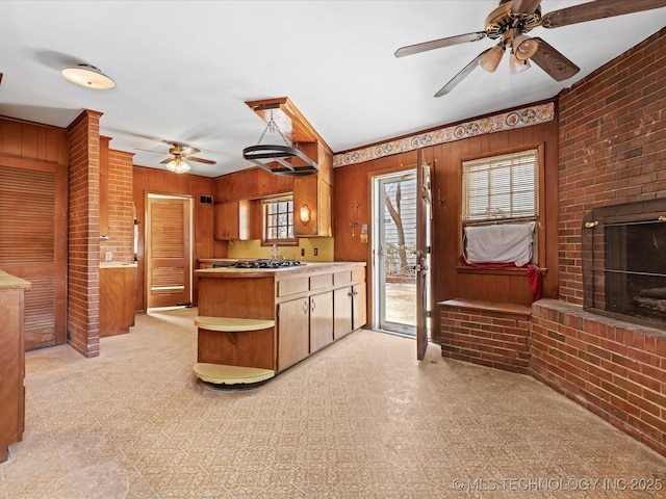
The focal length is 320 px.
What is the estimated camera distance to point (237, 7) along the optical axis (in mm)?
1969

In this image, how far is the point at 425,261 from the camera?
338cm

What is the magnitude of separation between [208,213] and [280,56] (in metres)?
4.61

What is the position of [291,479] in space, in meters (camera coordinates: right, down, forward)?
(-0.20, 1.15, 1.61)

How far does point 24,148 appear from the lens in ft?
12.0

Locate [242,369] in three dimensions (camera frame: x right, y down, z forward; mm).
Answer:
(-763, 1018, 2740)

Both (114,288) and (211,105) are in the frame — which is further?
(114,288)

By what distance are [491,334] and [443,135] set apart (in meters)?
2.30

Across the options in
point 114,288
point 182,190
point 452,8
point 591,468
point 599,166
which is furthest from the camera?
point 182,190

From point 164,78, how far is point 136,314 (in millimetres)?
4242

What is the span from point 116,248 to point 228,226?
199 cm

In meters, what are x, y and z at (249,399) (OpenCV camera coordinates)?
(-0.64, 1.15, 2.46)

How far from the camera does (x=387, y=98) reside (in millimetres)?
3182

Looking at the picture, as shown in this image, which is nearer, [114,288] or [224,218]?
[114,288]

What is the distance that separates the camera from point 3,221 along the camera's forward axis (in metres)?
3.51

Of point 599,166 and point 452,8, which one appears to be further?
point 599,166

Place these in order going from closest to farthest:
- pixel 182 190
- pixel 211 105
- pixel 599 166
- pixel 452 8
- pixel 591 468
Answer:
pixel 591 468, pixel 452 8, pixel 599 166, pixel 211 105, pixel 182 190

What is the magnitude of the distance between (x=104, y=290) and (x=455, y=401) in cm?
426

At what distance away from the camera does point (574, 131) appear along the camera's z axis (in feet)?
9.61

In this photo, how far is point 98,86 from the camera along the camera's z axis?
9.21 ft

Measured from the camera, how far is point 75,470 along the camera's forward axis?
1669 millimetres

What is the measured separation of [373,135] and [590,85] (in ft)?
7.26

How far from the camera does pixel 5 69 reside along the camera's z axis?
2.63 metres
